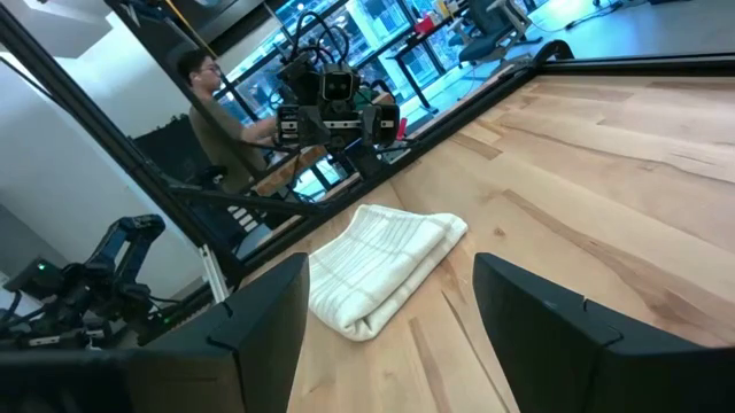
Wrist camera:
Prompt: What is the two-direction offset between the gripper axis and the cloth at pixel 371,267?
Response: Move 0.2in left and 6.5in down.

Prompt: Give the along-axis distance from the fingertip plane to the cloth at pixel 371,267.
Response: Something like 11.3in.

